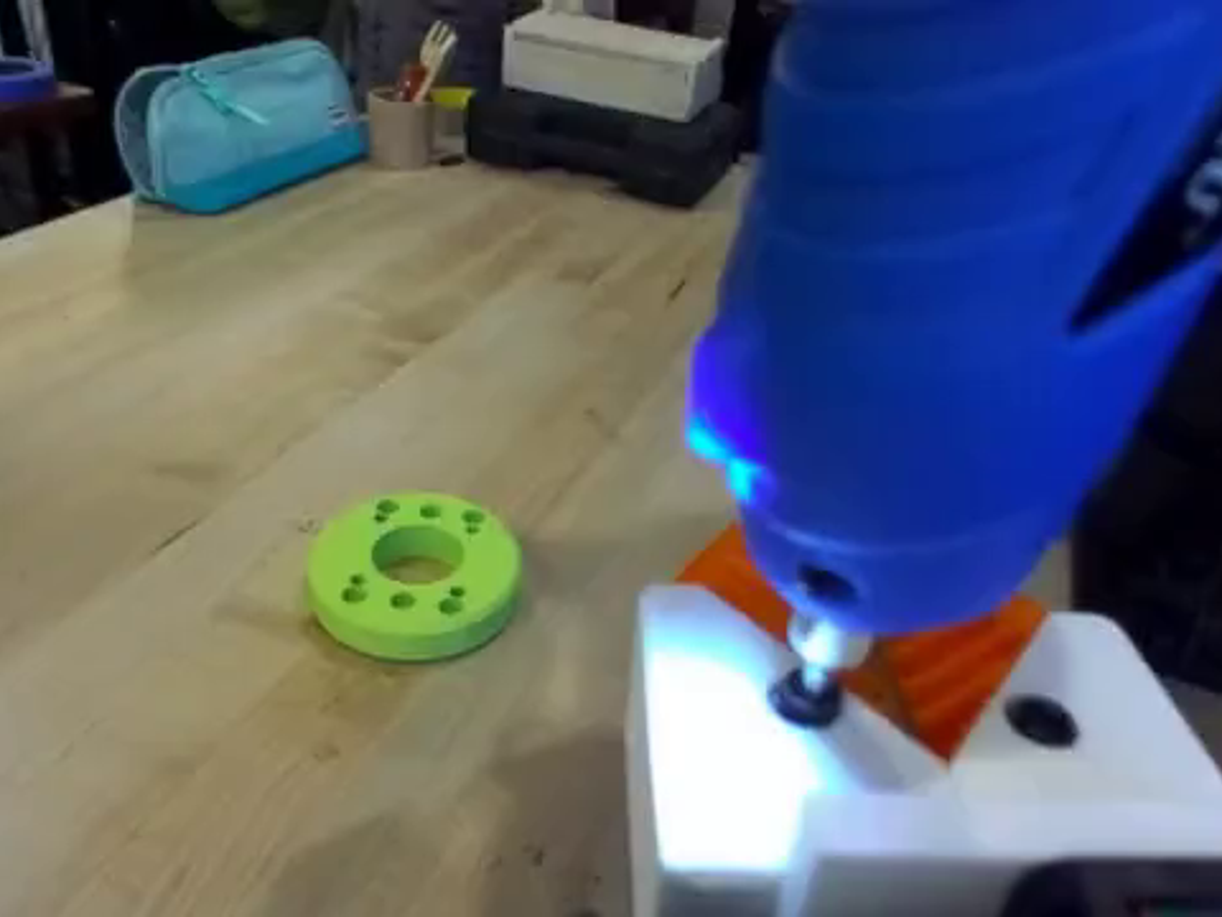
Say the depth of the green disc. In mm, please. Just the number.

357

What does the green disc measure across, in mm? Just the number.

83

